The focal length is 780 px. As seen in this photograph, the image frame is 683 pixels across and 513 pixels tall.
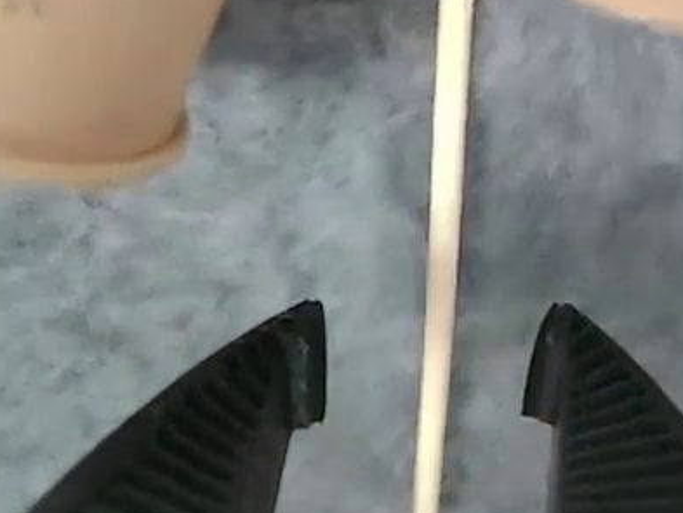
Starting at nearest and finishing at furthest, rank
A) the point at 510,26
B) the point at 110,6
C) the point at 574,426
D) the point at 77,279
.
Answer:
the point at 110,6 < the point at 574,426 < the point at 510,26 < the point at 77,279

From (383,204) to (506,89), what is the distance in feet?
0.103

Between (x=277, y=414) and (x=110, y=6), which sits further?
(x=277, y=414)

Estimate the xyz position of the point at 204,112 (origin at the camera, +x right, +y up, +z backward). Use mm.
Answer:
(-25, 26, -141)

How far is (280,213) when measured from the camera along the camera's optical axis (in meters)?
0.150

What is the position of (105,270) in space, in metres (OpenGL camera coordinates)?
(-0.046, -0.003, -0.157)

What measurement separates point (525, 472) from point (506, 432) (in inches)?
0.49

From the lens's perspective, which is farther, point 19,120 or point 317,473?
point 317,473

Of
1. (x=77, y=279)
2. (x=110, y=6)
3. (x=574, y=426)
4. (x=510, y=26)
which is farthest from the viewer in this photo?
(x=77, y=279)

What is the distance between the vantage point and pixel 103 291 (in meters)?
0.160

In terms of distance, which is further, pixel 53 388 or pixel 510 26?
pixel 53 388

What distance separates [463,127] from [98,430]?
0.104 meters

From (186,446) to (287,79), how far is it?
0.067 metres

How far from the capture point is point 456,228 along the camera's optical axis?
144mm

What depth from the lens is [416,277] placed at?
0.156m

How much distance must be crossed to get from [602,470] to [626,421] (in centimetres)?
1.1

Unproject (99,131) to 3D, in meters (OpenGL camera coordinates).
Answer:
(-0.026, 0.013, -0.084)

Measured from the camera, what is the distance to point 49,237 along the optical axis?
6.08 inches

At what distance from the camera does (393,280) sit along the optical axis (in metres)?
0.156

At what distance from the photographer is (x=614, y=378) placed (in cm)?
11.0

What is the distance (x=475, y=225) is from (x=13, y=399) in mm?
104

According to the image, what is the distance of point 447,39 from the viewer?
0.417ft

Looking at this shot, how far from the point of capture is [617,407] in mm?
104
